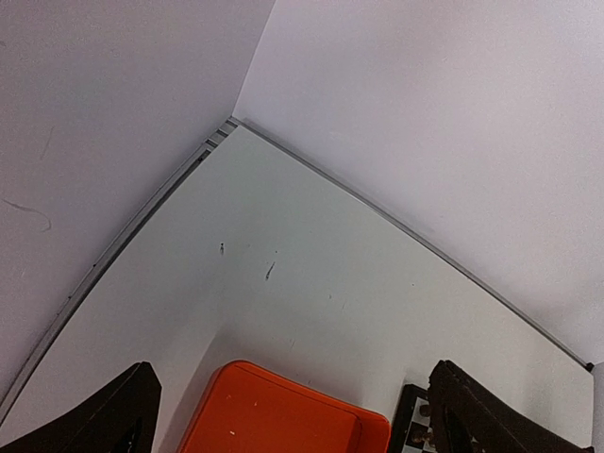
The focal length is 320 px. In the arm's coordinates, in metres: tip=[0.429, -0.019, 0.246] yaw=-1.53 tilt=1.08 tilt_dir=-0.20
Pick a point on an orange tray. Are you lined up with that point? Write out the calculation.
Orange tray: at (252, 411)
Spot straight below the gripper: (193, 397)
Gap right in the picture ≈ 0.061 m
Gap up in the picture ≈ -0.008 m
Picture right, in the arm's axes = (cos(yaw), sin(yaw)) = (cos(-1.53), sin(-1.53)) = (0.041, -0.999)
Picture up, in the arm's axes = (-sin(yaw), cos(yaw)) = (0.999, 0.041)
Move = gap right × picture right + gap up × picture up = 0.061 × (0.041, -0.999) + (-0.008) × (0.999, 0.041) = (-0.005, -0.061) m
New position = tip + move = (0.429, -0.019) + (-0.005, -0.061) = (0.424, -0.080) m
Length of the move = √((-0.005)² + (-0.061)²) = 0.061 m
Lined up (within 0.02 m)? 0.061 ≥ 0.02, so no
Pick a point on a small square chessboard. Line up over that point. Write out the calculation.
Small square chessboard: at (411, 427)
Spot straight below the gripper: (193, 397)
Gap right in the picture ≈ 0.256 m
Gap up in the picture ≈ -0.038 m
Picture right, in the arm's axes = (cos(yaw), sin(yaw)) = (cos(-1.53), sin(-1.53)) = (0.041, -0.999)
Picture up, in the arm's axes = (-sin(yaw), cos(yaw)) = (0.999, 0.041)
Move = gap right × picture right + gap up × picture up = 0.256 × (0.041, -0.999) + (-0.038) × (0.999, 0.041) = (-0.027, -0.257) m
New position = tip + move = (0.429, -0.019) + (-0.027, -0.257) = (0.402, -0.276) m
Length of the move = √((-0.027)² + (-0.257)²) = 0.258 m
Lined up before moving (within 0.02 m)? 0.258 ≥ 0.02, so no
